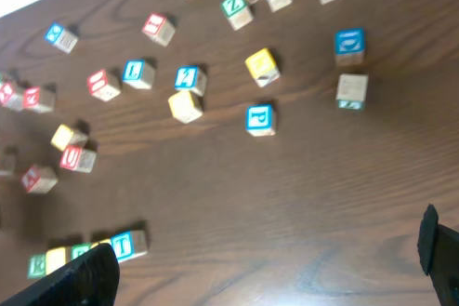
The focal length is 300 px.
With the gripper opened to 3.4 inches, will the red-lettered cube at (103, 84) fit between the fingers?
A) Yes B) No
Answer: A) Yes
